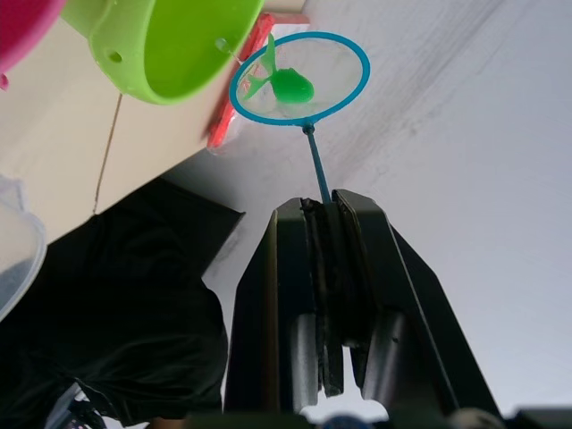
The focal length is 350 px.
Seen from the camera, the surface at [276, 96] lies at a depth of 7.9 inches.
Seen from the camera, the surface at [307, 229] lies at a depth of 2.9 inches.
Seen from the camera, the surface at [370, 329] lies at a depth of 2.5 inches.
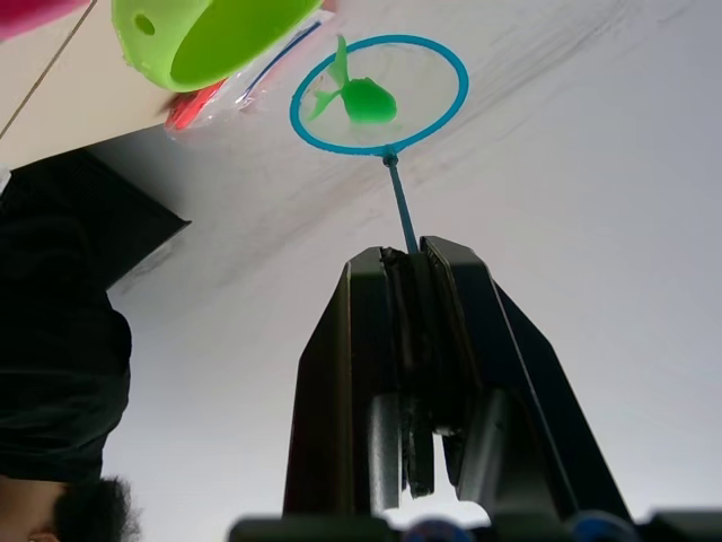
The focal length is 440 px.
Seen from the camera, the surface at [102, 392] lies at a depth of 33.1 inches.
Seen from the camera, the surface at [36, 452] lies at a depth of 31.4 inches.
Seen from the camera, the surface at [412, 451] lies at a depth of 2.7 inches.
